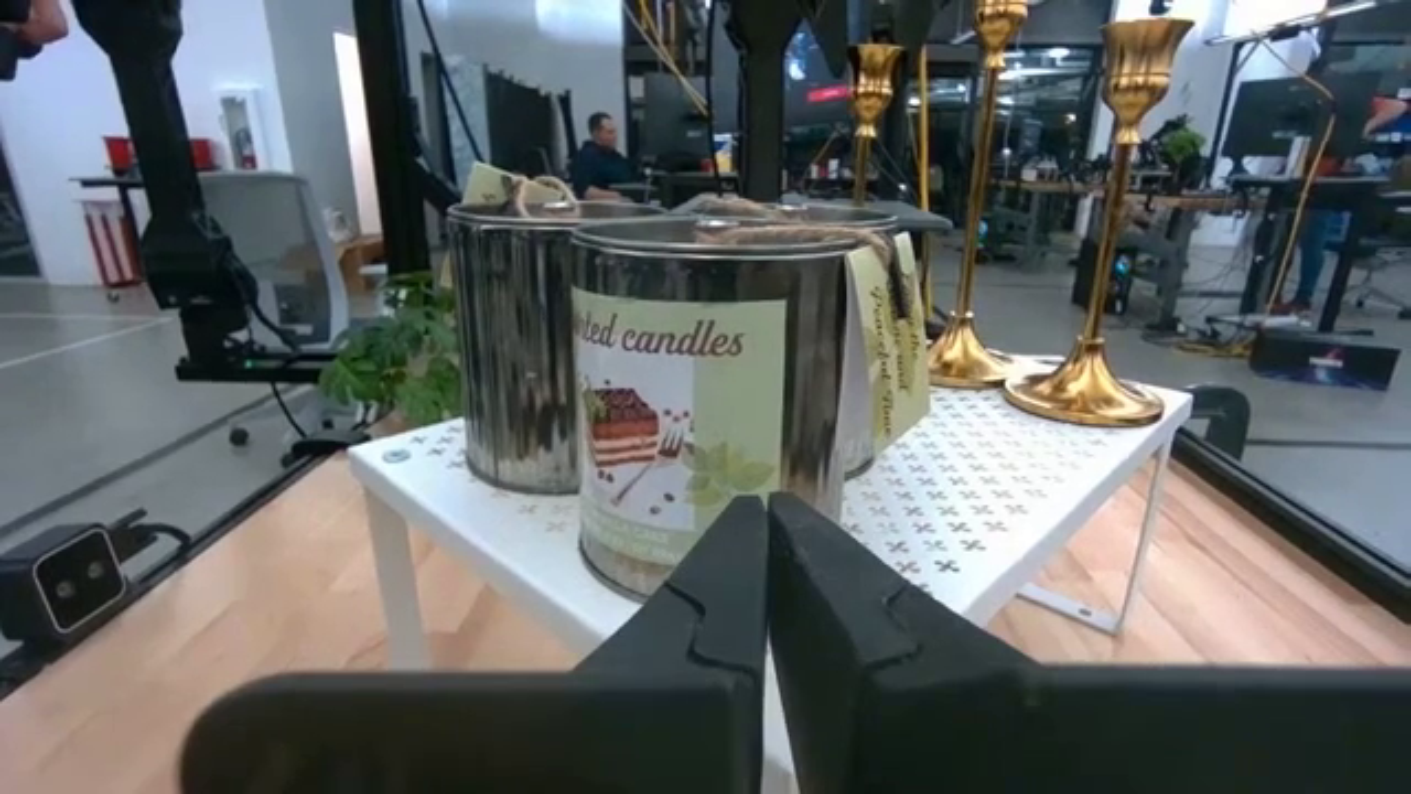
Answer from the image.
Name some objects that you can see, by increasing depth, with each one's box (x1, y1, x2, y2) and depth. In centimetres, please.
- metal candle tin: [448, 201, 661, 494]; 21.5 cm
- gold candlestick holder: [1005, 18, 1193, 426]; 31.7 cm
- black camera: [0, 525, 128, 646]; 36.3 cm
- gold candlestick holder: [928, 0, 1027, 388]; 36.5 cm
- green potted plant: [320, 273, 461, 428]; 61.3 cm
- office chair: [201, 172, 348, 351]; 220.7 cm
- green potted plant: [1157, 115, 1206, 192]; 416.3 cm

